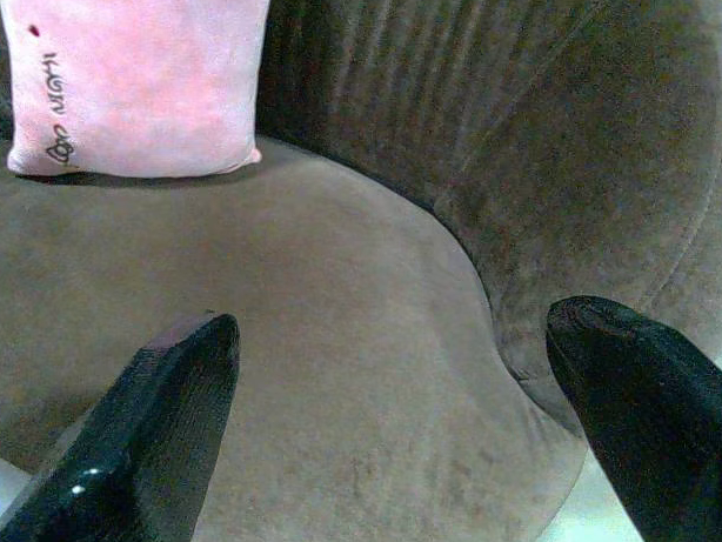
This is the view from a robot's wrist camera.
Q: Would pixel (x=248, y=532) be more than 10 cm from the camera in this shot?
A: yes
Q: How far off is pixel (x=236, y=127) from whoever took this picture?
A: around 55.3 cm
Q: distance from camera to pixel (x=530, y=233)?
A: around 48.2 cm
